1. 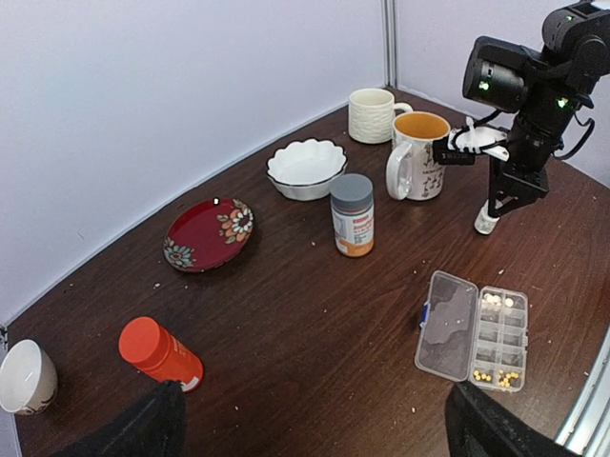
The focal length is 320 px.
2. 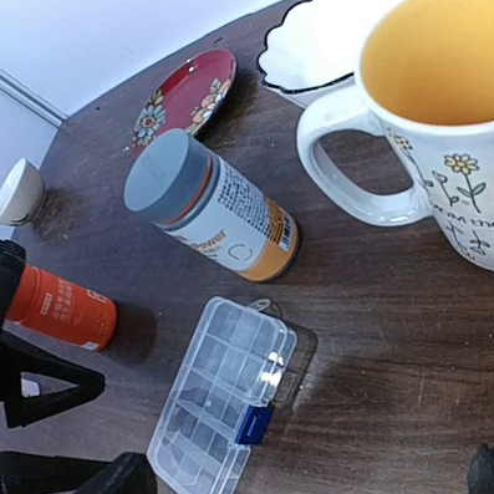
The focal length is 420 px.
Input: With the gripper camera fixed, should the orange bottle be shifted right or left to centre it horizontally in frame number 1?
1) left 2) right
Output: 2
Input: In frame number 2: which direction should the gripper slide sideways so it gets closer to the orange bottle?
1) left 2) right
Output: 1
